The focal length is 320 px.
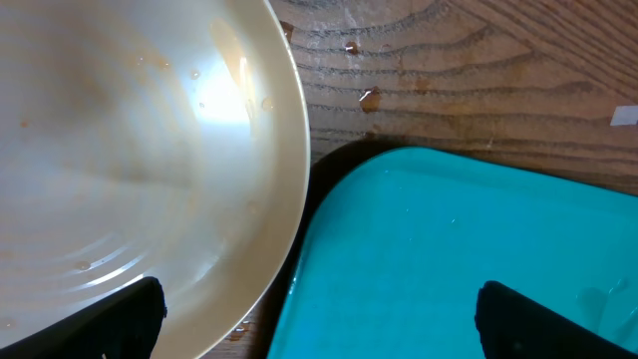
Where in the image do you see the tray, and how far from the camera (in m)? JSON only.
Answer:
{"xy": [449, 260], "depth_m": 0.196}

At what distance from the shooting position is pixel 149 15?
111 mm

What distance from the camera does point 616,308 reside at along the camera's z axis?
282 mm

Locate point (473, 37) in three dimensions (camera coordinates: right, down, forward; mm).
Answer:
(73, -68, 153)

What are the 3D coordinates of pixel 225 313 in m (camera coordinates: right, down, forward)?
(-0.040, 0.056, 0.135)

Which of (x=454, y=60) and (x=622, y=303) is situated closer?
(x=454, y=60)

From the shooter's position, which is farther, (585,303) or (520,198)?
(585,303)

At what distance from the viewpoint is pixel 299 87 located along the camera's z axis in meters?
0.116

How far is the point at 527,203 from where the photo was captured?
20.1 cm

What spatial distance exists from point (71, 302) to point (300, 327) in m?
0.107

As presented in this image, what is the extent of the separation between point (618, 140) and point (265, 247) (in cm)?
23.9

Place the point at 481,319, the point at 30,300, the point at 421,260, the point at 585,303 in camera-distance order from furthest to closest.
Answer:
the point at 585,303 > the point at 421,260 > the point at 30,300 > the point at 481,319

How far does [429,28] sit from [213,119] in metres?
0.103

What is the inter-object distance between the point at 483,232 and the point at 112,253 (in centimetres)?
19.8

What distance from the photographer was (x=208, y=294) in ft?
0.465

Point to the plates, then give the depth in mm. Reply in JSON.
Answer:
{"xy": [224, 150], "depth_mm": 132}

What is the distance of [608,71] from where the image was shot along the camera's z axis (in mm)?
188

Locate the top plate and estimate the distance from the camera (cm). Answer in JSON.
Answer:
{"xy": [131, 150], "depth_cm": 12.3}

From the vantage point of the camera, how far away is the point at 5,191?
0.115m

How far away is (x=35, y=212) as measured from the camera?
0.396 ft
